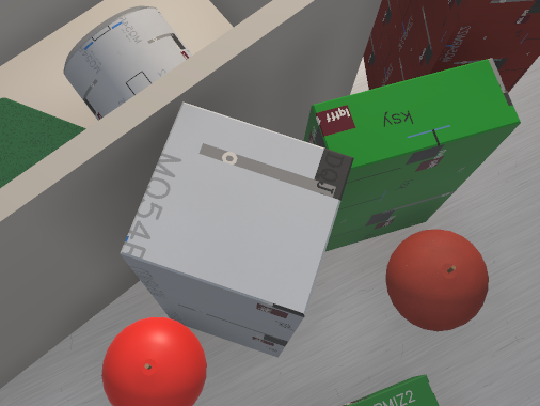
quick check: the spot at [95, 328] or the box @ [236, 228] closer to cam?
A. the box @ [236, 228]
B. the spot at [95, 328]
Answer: A
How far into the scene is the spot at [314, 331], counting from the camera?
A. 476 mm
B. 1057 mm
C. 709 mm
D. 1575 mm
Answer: A
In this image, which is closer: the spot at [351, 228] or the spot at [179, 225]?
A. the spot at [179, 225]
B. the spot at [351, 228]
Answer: A
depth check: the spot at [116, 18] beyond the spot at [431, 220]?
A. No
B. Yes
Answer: A
